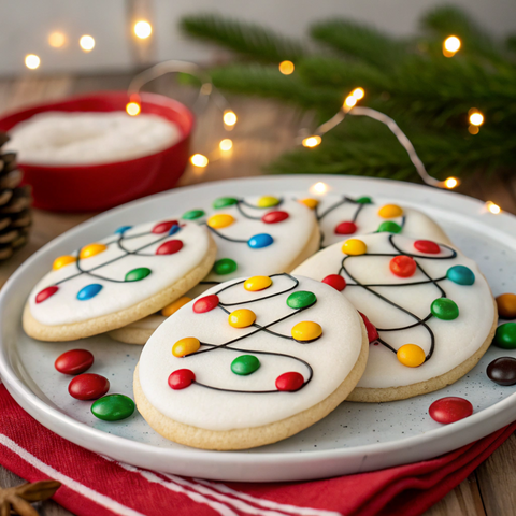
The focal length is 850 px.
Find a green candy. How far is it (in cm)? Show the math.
Location: (113, 407)
Edges: (91, 410), (134, 405)
Size in the image = √((134 − 91)² + (410 − 405)²) = 43 px
Real size ≈ 1.4 cm
Distance = focal length × real size ÷ size in the image = 850 × 1.4 ÷ 43 = 27.7 cm
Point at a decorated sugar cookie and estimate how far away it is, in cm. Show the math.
Location: (251, 362)
Edges: (137, 403), (362, 324)
Size in the image = √((362 − 137)² + (403 − 324)²) = 238 px
Real size ≈ 7.7 cm
Distance = focal length × real size ÷ size in the image = 850 × 7.7 ÷ 238 = 27.5 cm
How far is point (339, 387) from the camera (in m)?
0.262
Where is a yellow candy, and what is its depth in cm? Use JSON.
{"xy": [306, 331], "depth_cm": 27.4}
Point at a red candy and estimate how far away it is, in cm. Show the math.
Location: (449, 410)
Edges: (428, 412), (472, 407)
Size in the image = √((472 − 428)² + (412 − 407)²) = 44 px
Real size ≈ 1.4 cm
Distance = focal length × real size ÷ size in the image = 850 × 1.4 ÷ 44 = 27.0 cm
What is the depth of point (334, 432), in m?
0.266
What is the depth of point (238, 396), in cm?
26.2
